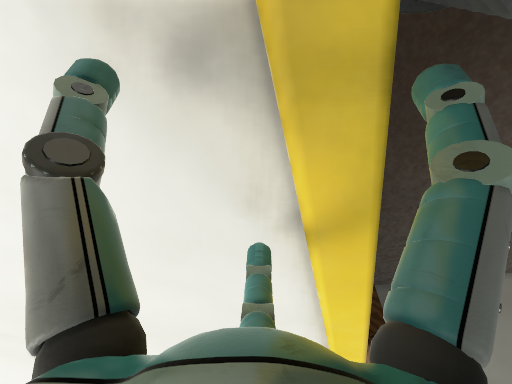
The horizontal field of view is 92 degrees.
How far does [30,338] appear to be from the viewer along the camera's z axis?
0.147 ft

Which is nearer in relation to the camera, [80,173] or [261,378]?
[261,378]

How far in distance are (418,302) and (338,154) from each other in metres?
0.097

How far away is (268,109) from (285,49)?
0.049 m

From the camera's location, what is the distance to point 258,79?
0.139 m

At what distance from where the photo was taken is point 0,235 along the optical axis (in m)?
0.246

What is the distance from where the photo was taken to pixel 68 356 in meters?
0.042

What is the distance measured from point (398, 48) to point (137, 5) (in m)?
0.974

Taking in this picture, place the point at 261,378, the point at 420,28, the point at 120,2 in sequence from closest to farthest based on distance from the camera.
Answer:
the point at 261,378
the point at 120,2
the point at 420,28

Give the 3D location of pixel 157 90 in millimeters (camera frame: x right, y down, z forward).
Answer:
(-58, -59, 145)

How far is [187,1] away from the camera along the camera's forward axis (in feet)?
0.383

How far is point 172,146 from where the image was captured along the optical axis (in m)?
0.170

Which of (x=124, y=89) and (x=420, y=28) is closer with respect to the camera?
(x=124, y=89)

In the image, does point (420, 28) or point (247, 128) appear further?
point (420, 28)

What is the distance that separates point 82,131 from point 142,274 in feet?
0.834

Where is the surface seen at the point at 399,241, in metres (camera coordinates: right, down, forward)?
(0.879, 0.303, 1.517)

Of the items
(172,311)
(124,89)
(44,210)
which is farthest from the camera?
(172,311)

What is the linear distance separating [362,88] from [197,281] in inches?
10.46

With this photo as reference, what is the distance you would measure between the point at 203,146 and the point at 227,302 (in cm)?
23.9

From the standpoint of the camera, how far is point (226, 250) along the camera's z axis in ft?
0.820

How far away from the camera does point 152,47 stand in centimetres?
13.0

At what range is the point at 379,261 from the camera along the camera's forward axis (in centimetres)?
166.7

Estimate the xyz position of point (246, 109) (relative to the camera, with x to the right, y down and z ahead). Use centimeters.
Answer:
(-0.6, -5.0, 15.1)
